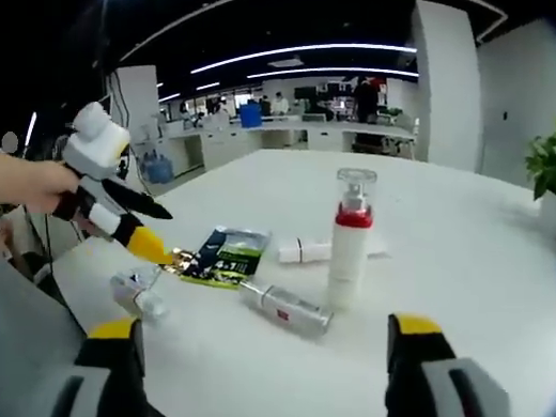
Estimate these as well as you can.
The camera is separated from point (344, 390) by 15.3 centimeters.
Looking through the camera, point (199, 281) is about 30.7 centimeters away.
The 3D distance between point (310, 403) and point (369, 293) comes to 16.7 centimeters.
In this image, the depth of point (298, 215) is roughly 48.9 centimeters.
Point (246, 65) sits 470.1 centimeters from the camera.
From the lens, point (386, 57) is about 403.8 centimeters away.
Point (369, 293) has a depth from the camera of 26.9 centimeters.
